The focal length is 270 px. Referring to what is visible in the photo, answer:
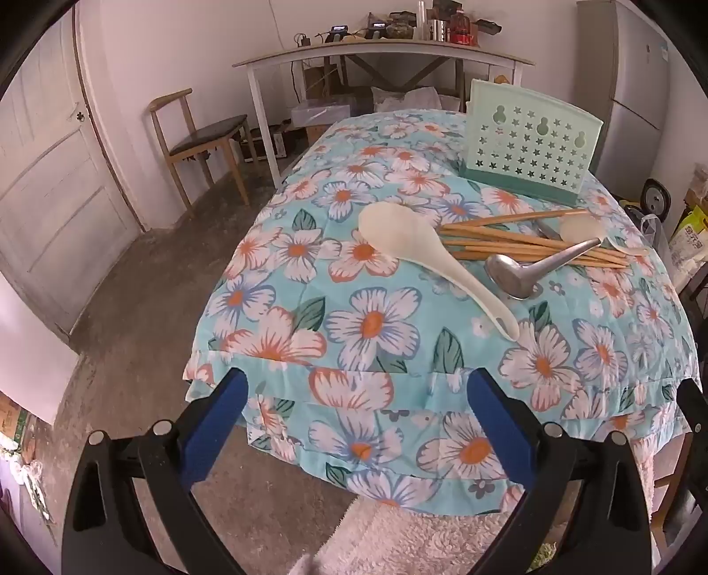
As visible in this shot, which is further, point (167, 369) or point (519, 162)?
point (167, 369)

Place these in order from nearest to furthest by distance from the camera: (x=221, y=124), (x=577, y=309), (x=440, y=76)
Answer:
(x=577, y=309)
(x=221, y=124)
(x=440, y=76)

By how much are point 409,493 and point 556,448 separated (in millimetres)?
130

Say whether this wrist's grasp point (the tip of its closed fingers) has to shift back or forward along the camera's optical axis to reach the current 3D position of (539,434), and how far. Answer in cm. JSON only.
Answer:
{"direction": "back", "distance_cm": 7.1}

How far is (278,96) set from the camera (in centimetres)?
180.3

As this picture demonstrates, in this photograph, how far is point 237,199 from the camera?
4.311ft

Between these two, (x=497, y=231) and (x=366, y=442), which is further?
(x=497, y=231)

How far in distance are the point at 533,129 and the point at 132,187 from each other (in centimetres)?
166.2

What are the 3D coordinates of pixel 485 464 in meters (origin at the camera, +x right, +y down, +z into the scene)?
(0.085, 0.107, 0.137)

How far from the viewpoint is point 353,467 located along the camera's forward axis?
168mm

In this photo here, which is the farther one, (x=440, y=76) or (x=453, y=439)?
(x=440, y=76)

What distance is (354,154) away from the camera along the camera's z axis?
35.3 centimetres

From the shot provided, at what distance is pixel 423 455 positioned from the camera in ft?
0.495

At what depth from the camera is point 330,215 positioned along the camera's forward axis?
0.259 metres

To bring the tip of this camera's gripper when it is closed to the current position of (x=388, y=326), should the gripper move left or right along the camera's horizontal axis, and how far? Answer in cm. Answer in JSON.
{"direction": "right", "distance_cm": 2.3}

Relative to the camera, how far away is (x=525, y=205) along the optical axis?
0.840ft

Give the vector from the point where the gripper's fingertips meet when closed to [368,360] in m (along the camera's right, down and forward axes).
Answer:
(0.009, 0.005, 0.041)

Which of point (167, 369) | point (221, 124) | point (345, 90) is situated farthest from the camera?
point (345, 90)

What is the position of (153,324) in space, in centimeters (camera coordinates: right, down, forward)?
(-75.6, 9.9, 81.9)

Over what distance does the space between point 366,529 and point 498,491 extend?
0.101 metres

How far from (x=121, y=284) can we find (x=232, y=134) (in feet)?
3.004

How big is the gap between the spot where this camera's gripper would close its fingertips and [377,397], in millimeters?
46

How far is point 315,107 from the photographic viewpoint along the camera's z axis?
1.055 m

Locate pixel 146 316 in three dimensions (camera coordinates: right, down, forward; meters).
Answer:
(-0.826, 0.070, 0.847)

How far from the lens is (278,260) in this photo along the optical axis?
23.2 centimetres

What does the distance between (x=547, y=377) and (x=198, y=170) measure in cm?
177.2

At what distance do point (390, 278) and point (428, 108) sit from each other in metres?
1.504
